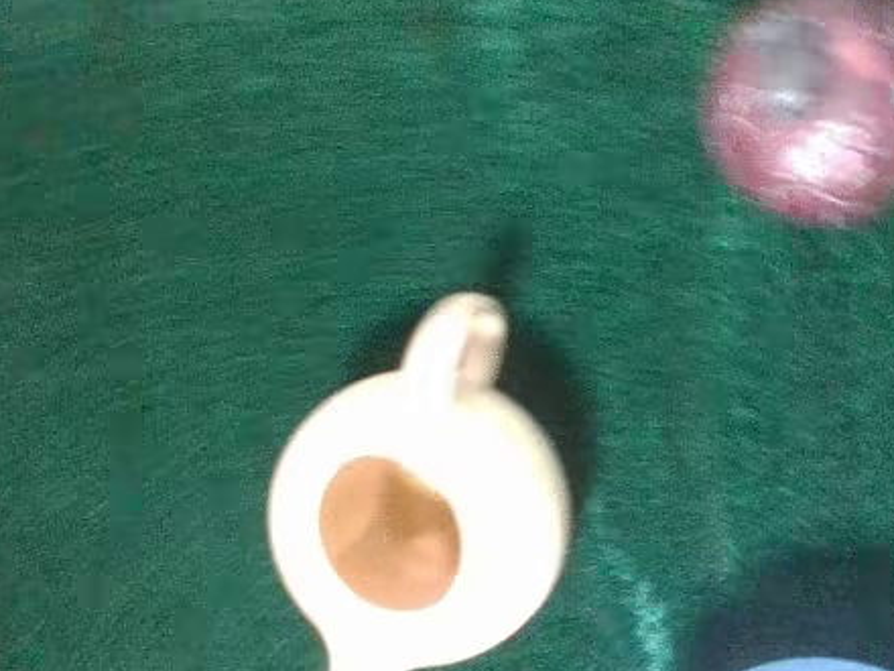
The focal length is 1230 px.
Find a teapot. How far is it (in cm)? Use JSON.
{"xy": [417, 529], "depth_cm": 36.2}
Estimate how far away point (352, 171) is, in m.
0.395
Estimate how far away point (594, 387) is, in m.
0.383
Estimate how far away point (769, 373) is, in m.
0.366
